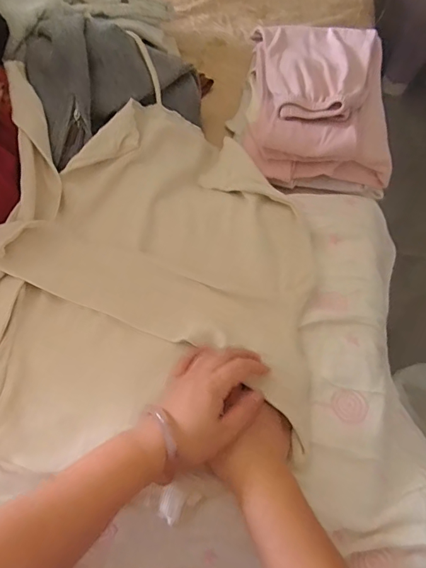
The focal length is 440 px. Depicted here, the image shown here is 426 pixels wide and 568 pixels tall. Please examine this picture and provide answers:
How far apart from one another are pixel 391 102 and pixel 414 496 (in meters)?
1.342

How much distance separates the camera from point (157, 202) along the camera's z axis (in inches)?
23.87

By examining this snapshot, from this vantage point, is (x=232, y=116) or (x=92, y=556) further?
(x=232, y=116)

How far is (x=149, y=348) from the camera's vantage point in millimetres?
493

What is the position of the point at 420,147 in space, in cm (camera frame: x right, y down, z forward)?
(61.1, -40.4, 129.8)

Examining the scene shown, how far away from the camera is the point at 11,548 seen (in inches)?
11.62

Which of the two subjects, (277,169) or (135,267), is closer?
(135,267)

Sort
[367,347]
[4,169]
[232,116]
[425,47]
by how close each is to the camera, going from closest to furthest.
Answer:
[367,347], [4,169], [232,116], [425,47]

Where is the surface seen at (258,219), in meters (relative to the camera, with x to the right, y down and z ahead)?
(0.061, -0.087, 0.592)

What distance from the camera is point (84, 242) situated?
1.862 ft

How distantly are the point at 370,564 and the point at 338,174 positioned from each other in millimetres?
482

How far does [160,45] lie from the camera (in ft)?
2.638

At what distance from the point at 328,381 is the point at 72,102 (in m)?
0.494

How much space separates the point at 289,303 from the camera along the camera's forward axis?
52.6cm

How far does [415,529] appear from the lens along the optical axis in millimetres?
397

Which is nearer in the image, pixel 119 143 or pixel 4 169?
pixel 4 169

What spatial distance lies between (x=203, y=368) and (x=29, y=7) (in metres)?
0.587

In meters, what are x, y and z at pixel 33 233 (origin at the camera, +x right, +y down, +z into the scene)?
(-0.224, -0.063, 0.549)

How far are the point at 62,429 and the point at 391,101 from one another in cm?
144.6

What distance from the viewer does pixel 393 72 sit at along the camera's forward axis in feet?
4.973

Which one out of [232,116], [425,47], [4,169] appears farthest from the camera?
[425,47]

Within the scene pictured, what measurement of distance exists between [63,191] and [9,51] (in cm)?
24.5

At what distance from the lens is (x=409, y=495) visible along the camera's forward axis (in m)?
0.416
